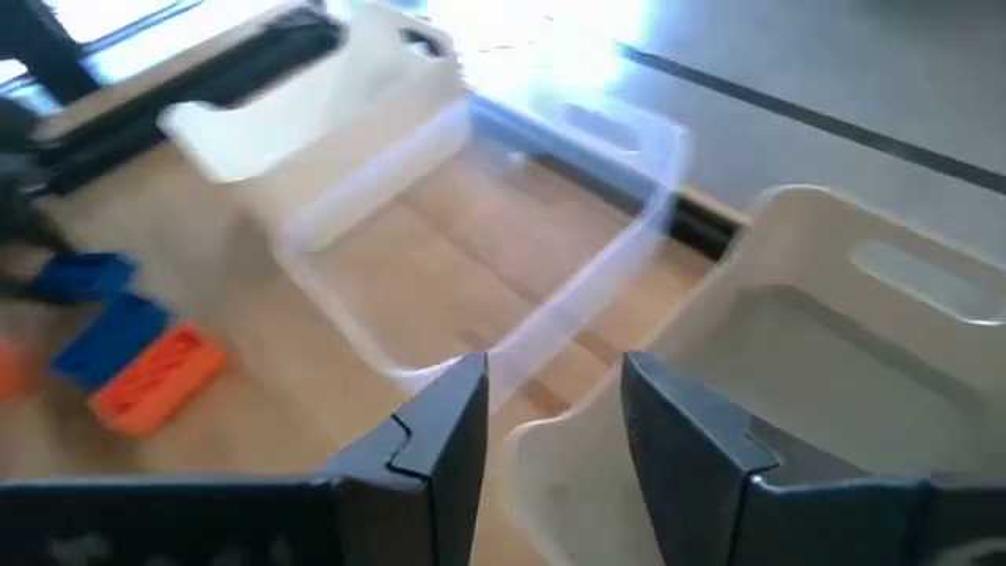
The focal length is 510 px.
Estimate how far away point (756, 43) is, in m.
1.982
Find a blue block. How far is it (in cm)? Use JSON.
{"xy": [128, 327], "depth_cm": 32.9}
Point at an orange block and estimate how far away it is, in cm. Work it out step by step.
Pixel: (151, 387)
Opposite edges: (138, 357), (180, 406)
Span in pixels = sqrt((180 - 138)**2 + (406 - 357)**2) = 65 px
True span ~ 4.0 cm
Distance from the camera = focal length * true span / span in pixels = 510 * 4.0 / 65 = 31.4 cm
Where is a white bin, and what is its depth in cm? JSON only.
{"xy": [837, 329], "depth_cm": 26.4}
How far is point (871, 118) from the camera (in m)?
1.632
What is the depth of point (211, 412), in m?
0.306
